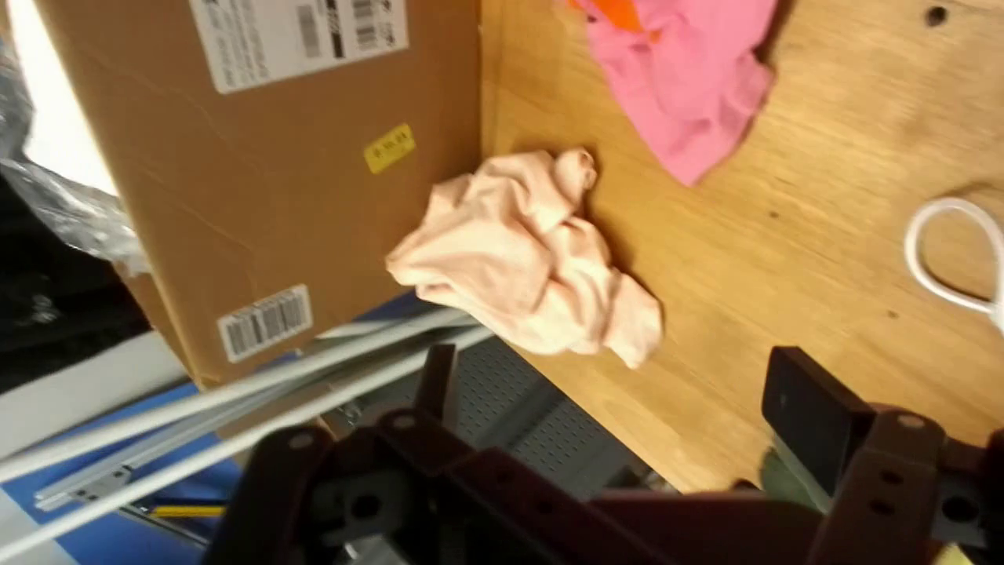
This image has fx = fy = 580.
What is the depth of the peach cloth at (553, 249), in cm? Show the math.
Physical size ≈ 22.6 cm
Endpoints: (432, 189), (655, 299)
Size in the image = √((655 − 432)² + (299 − 189)²) = 249 px
Distance = focal length × physical size / size in the image = 580 × 22.6 / 249 = 52.6 cm
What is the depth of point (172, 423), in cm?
133.9
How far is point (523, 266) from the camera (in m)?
0.488
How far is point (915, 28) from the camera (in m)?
0.288
